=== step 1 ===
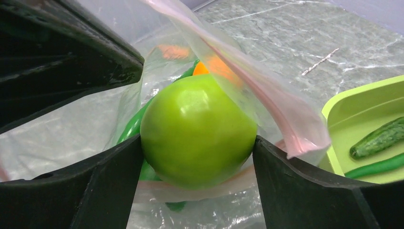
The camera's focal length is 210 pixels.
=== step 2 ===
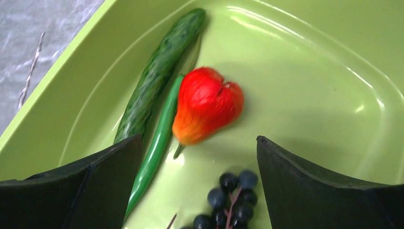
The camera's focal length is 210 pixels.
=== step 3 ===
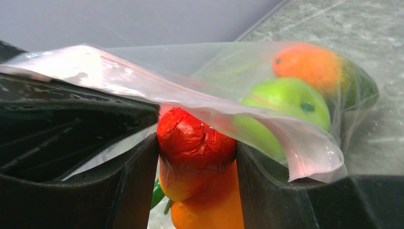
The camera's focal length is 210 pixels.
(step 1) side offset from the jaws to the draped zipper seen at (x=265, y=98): Right by 4 centimeters
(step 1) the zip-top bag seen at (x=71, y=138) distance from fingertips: 28 centimeters
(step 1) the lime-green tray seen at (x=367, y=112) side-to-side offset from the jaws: Right by 23 centimeters
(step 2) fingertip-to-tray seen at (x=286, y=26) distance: 15 centimeters
